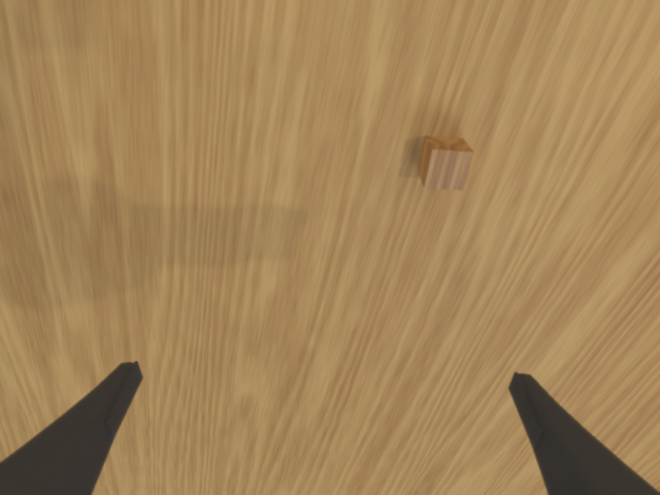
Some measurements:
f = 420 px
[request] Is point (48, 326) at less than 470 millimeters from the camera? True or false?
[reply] True.
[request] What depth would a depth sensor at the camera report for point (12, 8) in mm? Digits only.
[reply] 192
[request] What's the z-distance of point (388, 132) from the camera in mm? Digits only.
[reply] 222
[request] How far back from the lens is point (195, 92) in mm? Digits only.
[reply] 212
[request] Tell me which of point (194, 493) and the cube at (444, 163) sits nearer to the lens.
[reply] cube at (444, 163)
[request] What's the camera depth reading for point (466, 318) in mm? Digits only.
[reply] 293
